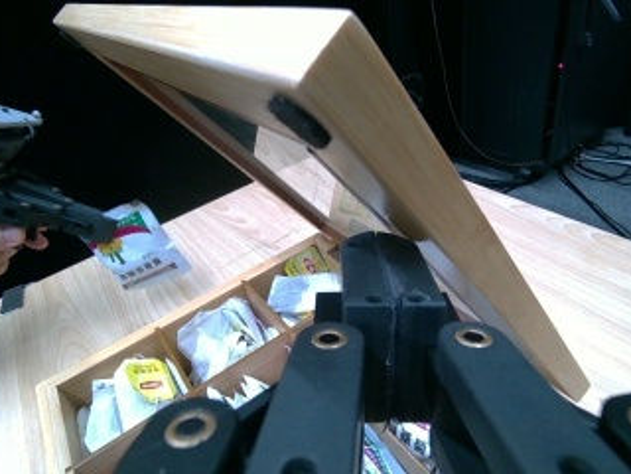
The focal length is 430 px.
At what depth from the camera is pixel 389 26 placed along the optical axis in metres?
1.394

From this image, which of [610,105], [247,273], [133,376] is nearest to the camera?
[133,376]

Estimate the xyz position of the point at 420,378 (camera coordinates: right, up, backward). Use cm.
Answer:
(2.0, -2.6, -7.9)

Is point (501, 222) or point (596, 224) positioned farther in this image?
point (596, 224)

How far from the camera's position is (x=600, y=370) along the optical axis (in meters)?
0.297

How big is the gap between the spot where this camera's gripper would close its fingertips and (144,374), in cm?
23.2

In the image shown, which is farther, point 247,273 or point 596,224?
point 596,224

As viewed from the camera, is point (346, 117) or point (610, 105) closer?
point (346, 117)

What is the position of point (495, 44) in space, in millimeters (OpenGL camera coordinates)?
(640, 682, -1477)

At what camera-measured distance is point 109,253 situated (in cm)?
39.7

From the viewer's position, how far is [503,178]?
1742mm

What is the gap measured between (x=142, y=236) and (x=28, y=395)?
0.166 metres

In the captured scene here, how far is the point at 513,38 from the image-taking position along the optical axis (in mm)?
1429

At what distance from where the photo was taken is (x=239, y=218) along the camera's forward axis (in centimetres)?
56.3

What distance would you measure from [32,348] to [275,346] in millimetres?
293

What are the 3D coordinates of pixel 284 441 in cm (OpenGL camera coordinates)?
(-0.4, -2.4, -5.0)

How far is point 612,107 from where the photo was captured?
6.025ft

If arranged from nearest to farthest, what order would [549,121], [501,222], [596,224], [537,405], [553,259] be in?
[537,405]
[553,259]
[501,222]
[596,224]
[549,121]

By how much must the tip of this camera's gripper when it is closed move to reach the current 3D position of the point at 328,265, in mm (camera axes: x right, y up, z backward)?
(-5, -17, -235)

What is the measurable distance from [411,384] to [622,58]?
7.172 ft

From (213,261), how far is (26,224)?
18.6 cm

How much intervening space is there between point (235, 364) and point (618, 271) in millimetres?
341

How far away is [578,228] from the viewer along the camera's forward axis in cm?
42.7

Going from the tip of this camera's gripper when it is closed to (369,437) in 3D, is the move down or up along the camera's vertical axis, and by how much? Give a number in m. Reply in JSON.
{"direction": "down", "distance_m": 0.101}

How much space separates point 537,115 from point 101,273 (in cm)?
154.7

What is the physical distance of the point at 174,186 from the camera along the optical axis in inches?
39.75

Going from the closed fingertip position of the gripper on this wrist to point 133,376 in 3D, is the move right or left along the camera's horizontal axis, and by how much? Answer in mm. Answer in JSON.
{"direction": "left", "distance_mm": 132}
